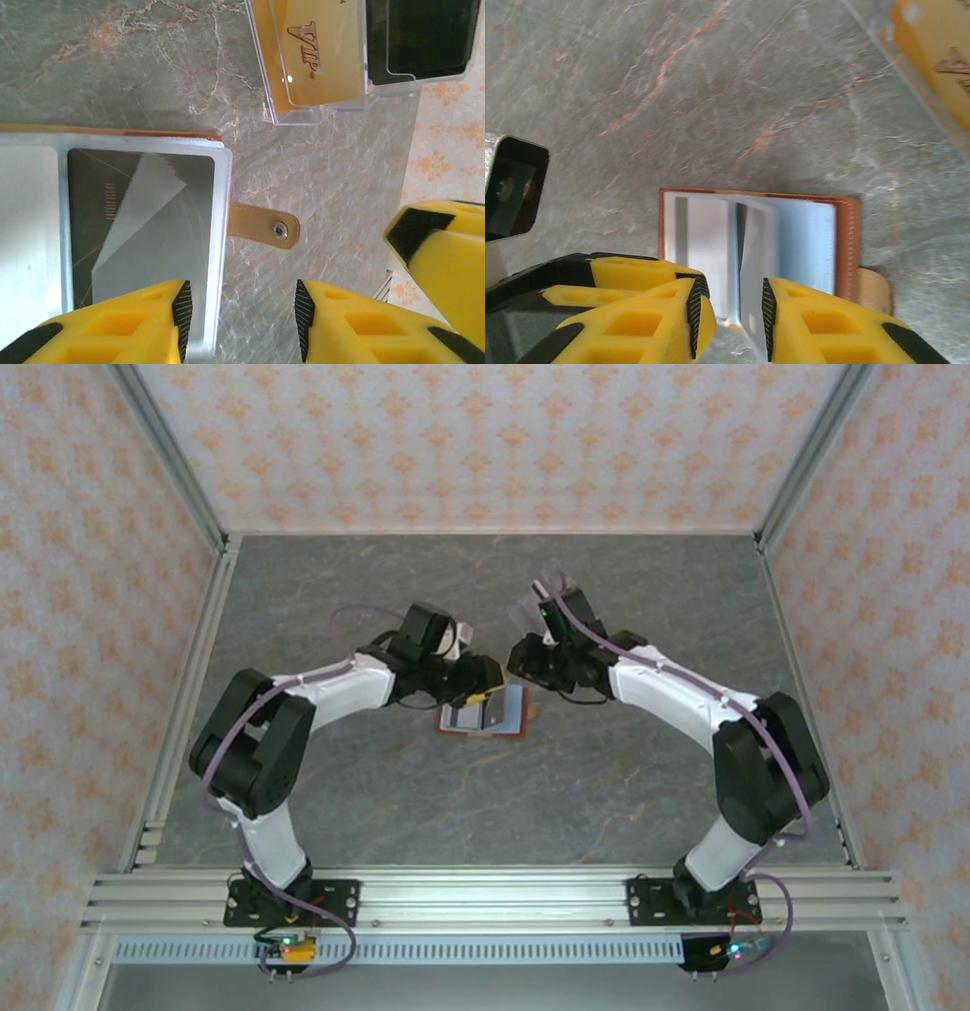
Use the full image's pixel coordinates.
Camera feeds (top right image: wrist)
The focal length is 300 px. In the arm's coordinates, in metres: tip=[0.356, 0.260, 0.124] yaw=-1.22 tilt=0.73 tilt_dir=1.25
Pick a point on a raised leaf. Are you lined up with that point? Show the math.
Raised leaf: at (751, 250)
Going straight down, the gripper lands at: (827, 235)
Gap right in the image: about -0.050 m
Gap up in the image: about -0.016 m
Image right, in the arm's axes = (cos(yaw), sin(yaw)) = (cos(-1.22), sin(-1.22)) = (0.344, -0.939)
Image up, in the arm's axes = (-sin(yaw), cos(yaw)) = (0.939, 0.344)
Move = gap right * image right + gap up * image up = -0.050 * (0.344, -0.939) + (-0.016) * (0.939, 0.344) = (-0.032, 0.041) m
Goal = tip + move = (0.356, 0.260) + (-0.032, 0.041) = (0.324, 0.301) m
Length of the move = sqrt((-0.032)^2 + 0.041^2) = 0.052 m
Lined up (within 0.02 m)? 0.052 >= 0.02, so no
